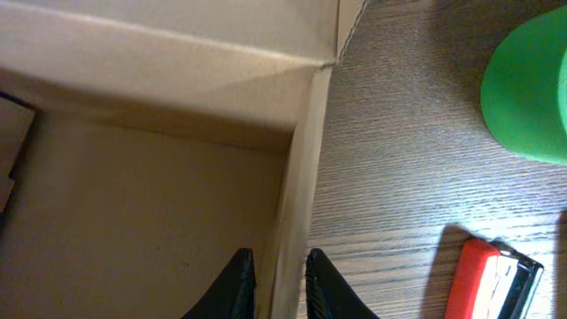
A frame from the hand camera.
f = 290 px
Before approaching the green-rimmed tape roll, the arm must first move 119 mm to the right and 46 mm up.
